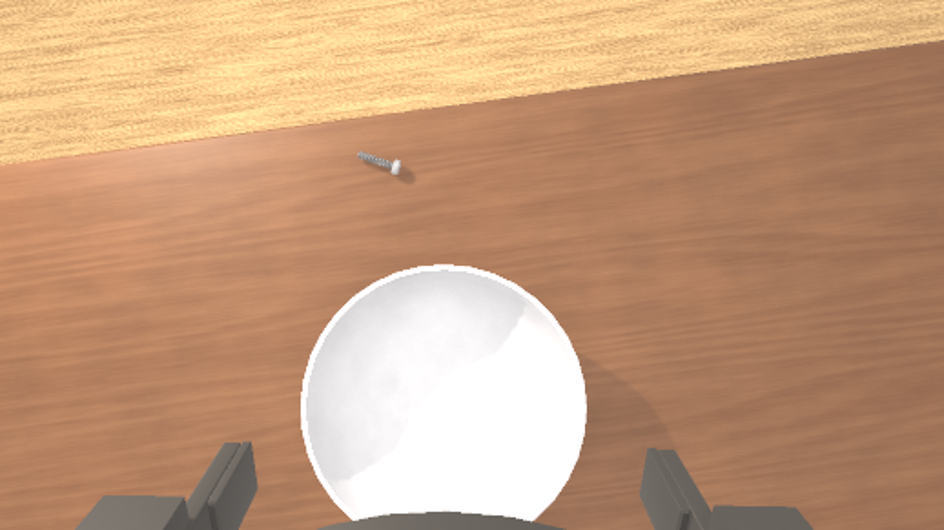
I need the approach-axis distance from the fingertips to the bolt. Give it in m. -> About 0.276m, forward only.
I'm the arm. In my wrist camera, how far is the bolt above or below where I'm pointing in m? -> Just 0.029m up.
Could you work out the full three-part move from my fingertips to the point at (757, 153) in m? -> Estimate: 0.207m right, 0.034m up and 0.290m forward.
Estimate how far the bolt sits to the left or right of the gripper tips. Give it in m. -> That's 0.047m left.
Where does the point at (571, 381) sit, left or right, with respect to the gripper? -> Right.
How far from the tips of my gripper is the bowl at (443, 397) in m? -> Roughly 0.241m.
What's the distance from the claw tips to the point at (518, 270) in m? -> My estimate: 0.260m.
